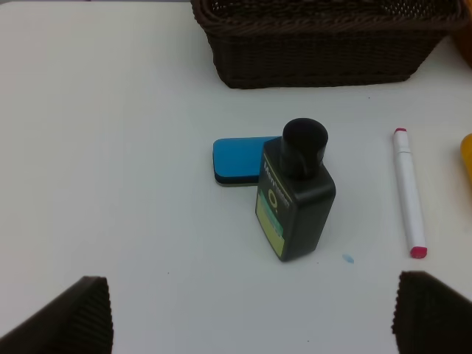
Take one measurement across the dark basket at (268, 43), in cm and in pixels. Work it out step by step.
Real span ≈ 24.6 cm
Edges: (210, 44), (436, 44)
Apparent span = 436 − 210 = 226 px
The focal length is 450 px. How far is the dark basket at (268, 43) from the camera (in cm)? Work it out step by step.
Distance = focal length × real span ÷ apparent span = 450 × 24.6 ÷ 226 = 49.0 cm
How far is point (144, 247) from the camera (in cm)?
40.1
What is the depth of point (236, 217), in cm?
42.5
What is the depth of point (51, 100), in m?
0.496
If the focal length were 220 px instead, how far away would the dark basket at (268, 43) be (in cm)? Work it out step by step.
Distance = focal length × real span ÷ apparent span = 220 × 24.6 ÷ 226 = 23.9 cm
